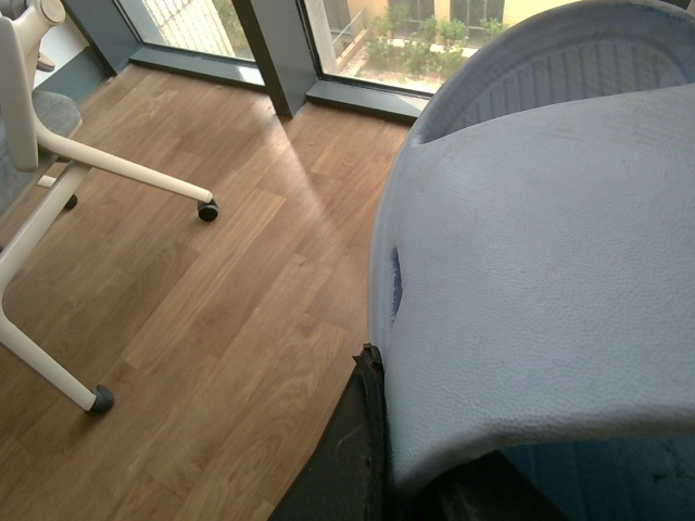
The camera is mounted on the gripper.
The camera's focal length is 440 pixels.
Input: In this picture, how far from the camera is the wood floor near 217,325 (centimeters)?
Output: 90.6 centimeters
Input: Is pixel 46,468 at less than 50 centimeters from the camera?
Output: nope
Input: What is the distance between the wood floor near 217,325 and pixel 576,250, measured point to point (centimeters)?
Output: 90.2 centimeters
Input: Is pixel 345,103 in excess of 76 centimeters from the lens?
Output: yep
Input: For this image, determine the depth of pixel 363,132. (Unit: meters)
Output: 1.136 meters
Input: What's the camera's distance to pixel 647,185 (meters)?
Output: 0.070 meters
